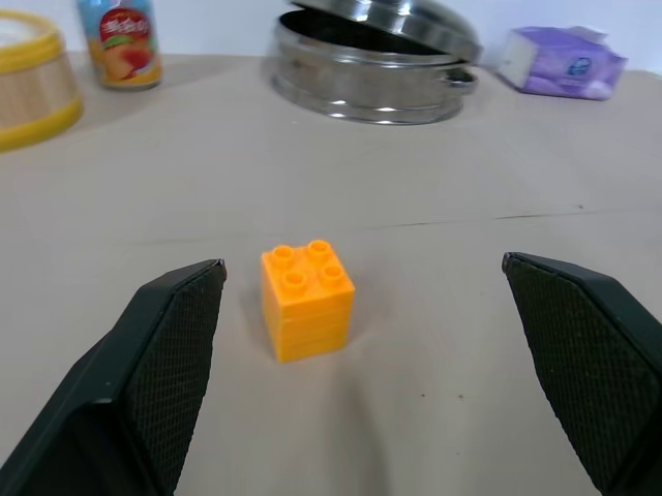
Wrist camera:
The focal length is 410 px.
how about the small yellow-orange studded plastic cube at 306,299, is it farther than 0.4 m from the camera Nope.
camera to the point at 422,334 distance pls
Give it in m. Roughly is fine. I'd estimate 0.19 m.
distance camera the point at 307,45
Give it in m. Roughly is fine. 0.36 m.
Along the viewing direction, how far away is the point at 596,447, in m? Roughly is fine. The camera is 0.07 m from the point at 596,447.
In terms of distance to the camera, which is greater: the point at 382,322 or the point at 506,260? The point at 382,322 is more distant.
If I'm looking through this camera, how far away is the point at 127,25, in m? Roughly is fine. Roughly 0.35 m from the viewpoint.
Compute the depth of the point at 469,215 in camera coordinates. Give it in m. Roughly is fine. I'd say 0.28 m.
